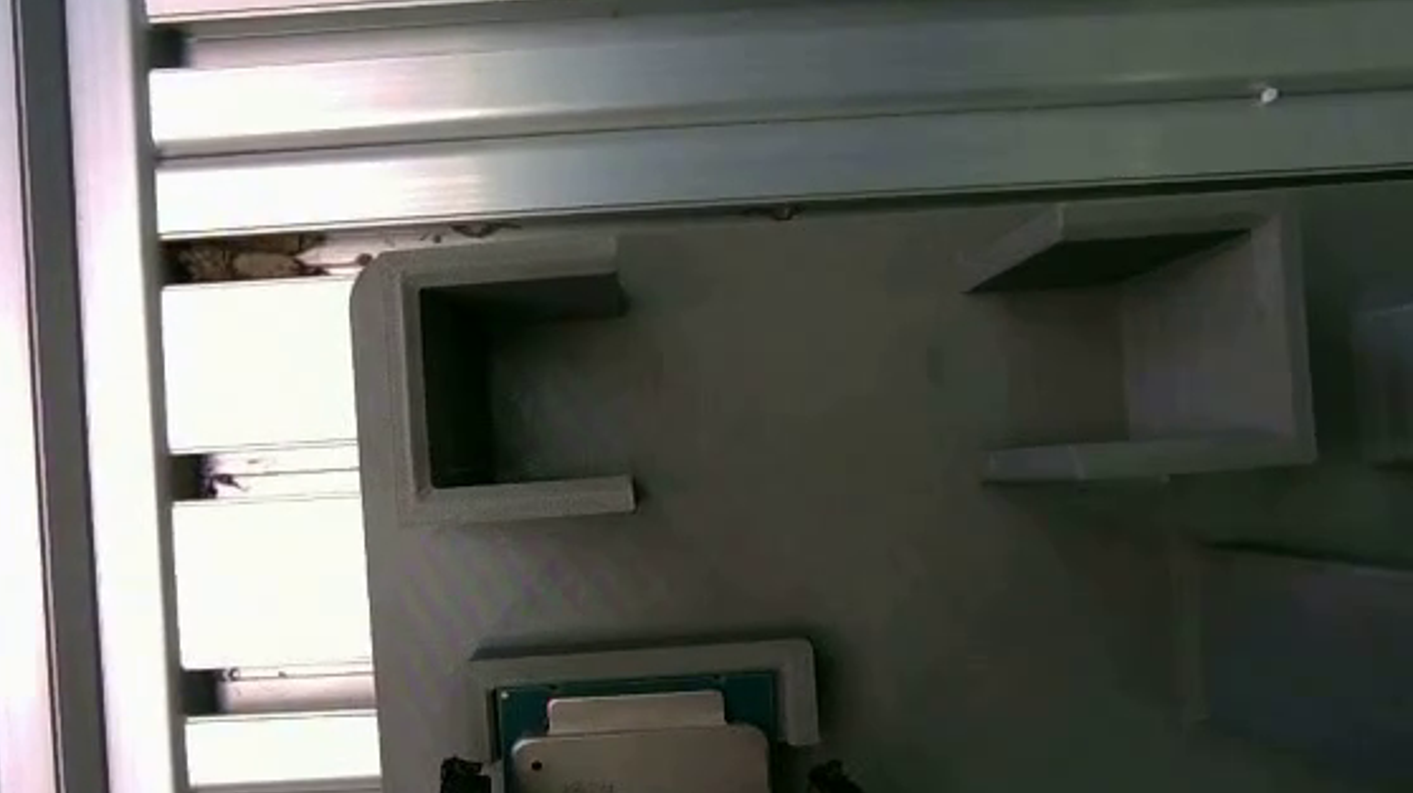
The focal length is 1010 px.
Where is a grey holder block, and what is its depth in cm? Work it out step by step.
Position in the image: (1155, 328)
Endpoints: (1003, 349), (1306, 325)
Size in pixels = sqrt((1306 - 1003)^2 + (349 - 325)^2) = 304 px
True size ≈ 4.7 cm
Depth = focal length * true size / size in pixels = 1010 * 4.7 / 304 = 15.6 cm
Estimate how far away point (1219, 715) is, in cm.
16.9
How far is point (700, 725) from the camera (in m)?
0.162
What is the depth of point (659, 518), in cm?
17.7
